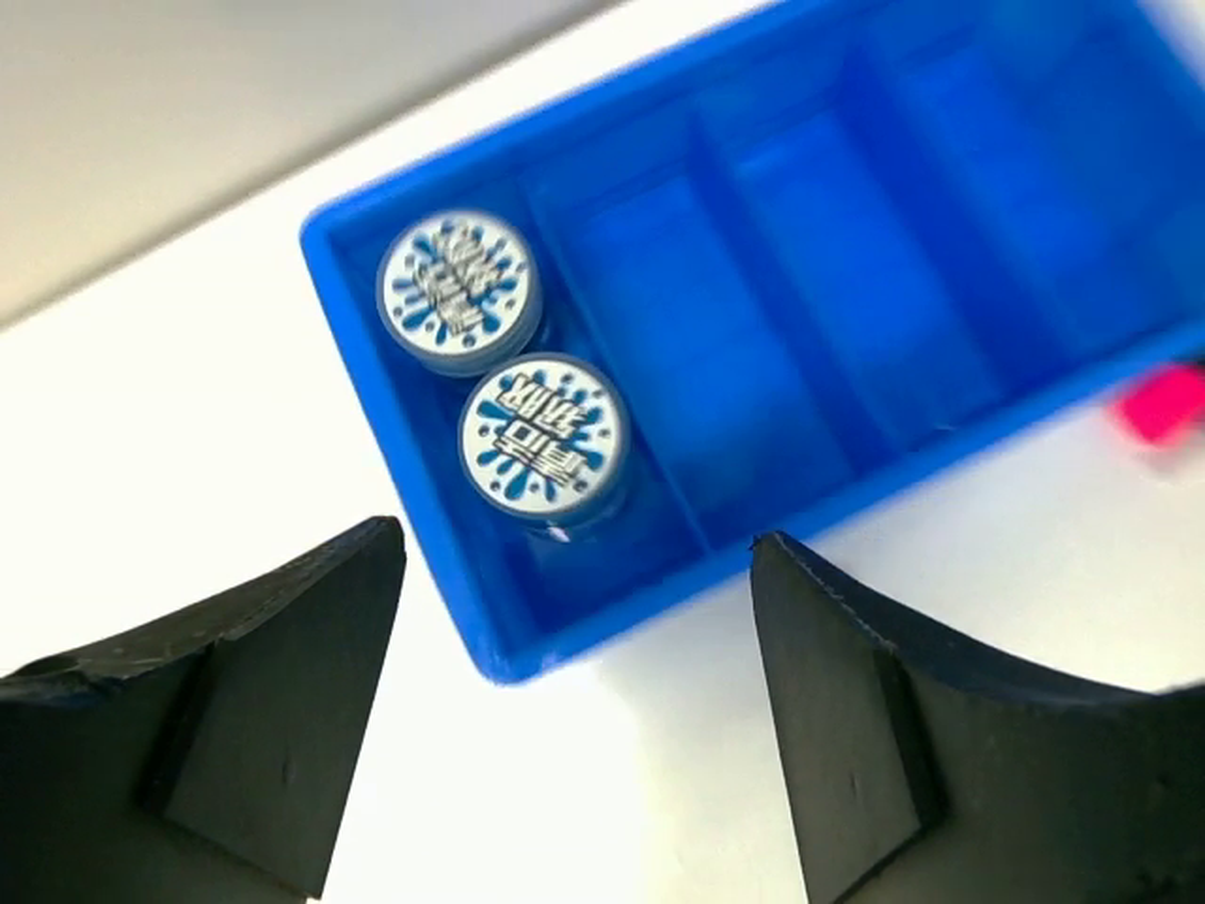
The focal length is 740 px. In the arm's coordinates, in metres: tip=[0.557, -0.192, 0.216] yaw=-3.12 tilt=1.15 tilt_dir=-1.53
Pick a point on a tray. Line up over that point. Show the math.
Tray: at (848, 236)
Where the gripper would land: (610, 606)
Offset right in the image ~ 0.117 m
Offset up in the image ~ 0.178 m
Image right, in the arm's axes = (cos(yaw), sin(yaw)) = (cos(-3.12), sin(-3.12)) = (-1.000, -0.022)
Image up, in the arm's axes = (-sin(yaw), cos(yaw)) = (0.022, -1.000)
Move = offset right * image right + offset up * image up = 0.117 * (-1.000, -0.022) + 0.178 * (0.022, -1.000) = (-0.113, -0.181) m
Target = tip + move = (0.557, -0.192) + (-0.113, -0.181) = (0.444, -0.373) m
Length of the move = sqrt((-0.113)**2 + (-0.181)**2) = 0.213 m
Already lined up (within 0.02 m)? 0.213 >= 0.02, so no
